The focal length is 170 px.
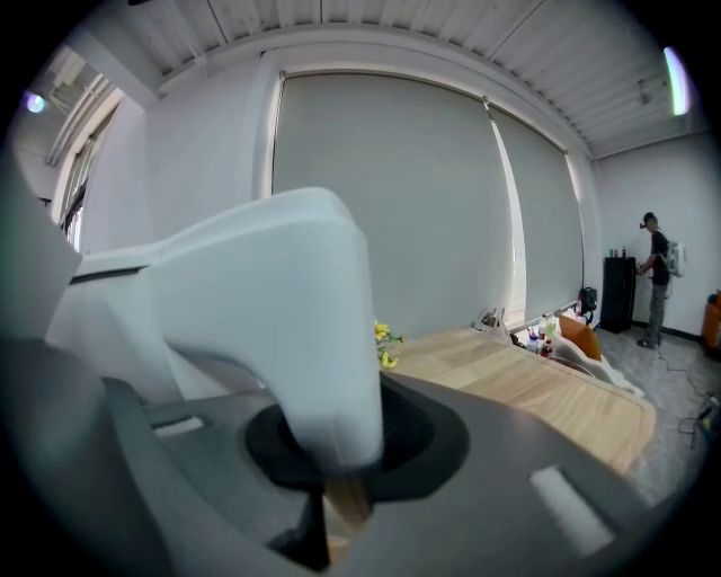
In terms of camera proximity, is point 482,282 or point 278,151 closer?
point 278,151

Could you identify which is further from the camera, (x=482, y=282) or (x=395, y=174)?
(x=482, y=282)

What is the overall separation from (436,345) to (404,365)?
182mm

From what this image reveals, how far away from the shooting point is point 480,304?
3.424 feet

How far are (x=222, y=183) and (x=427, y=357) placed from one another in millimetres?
1124

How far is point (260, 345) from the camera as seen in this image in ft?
0.177

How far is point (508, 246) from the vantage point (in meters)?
1.041

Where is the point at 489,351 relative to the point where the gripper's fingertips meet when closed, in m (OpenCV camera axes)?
(0.446, 0.166, 0.375)

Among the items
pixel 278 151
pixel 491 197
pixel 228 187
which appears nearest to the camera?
pixel 228 187

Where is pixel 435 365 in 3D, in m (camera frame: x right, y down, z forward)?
(0.225, 0.238, 0.465)

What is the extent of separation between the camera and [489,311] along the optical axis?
41.88 inches

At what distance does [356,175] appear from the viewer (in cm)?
83.2

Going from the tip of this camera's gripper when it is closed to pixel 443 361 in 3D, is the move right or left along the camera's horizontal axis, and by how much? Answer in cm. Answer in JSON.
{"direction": "right", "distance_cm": 26.5}

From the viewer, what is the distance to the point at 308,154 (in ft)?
2.556

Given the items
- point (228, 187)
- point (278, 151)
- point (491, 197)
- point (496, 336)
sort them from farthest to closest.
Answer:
point (491, 197), point (496, 336), point (278, 151), point (228, 187)

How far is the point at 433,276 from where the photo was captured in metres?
0.960

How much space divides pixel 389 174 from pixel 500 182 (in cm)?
95.8

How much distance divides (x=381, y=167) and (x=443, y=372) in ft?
3.352

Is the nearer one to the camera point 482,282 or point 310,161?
point 310,161

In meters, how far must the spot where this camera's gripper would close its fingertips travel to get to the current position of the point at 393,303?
0.851

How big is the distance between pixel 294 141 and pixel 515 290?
73.62 inches

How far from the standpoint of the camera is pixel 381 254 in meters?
0.896

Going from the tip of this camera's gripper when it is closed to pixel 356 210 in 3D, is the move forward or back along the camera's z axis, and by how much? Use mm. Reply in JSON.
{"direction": "forward", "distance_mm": 746}

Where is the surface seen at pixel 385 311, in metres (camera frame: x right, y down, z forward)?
(0.137, 0.136, 0.933)

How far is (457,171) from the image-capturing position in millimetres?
919

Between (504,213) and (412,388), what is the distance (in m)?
1.537

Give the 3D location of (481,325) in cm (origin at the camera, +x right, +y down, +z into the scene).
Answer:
(79.0, 25.0, 96.8)
